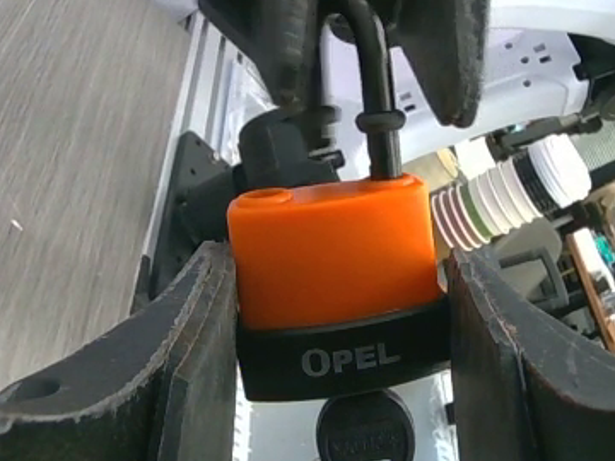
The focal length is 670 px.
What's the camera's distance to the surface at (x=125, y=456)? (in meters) 0.068 m.
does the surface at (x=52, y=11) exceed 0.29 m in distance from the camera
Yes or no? Yes.
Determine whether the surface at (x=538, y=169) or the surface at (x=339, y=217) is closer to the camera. The surface at (x=339, y=217).
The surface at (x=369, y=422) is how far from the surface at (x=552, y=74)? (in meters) 0.373 m.
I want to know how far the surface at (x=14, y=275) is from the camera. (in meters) 0.411 m.
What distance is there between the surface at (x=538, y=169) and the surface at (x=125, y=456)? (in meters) 0.808 m.
